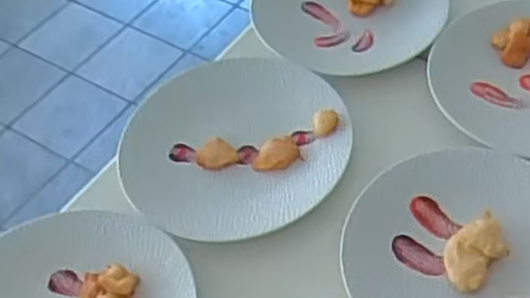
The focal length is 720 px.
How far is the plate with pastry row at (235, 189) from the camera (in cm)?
63.7
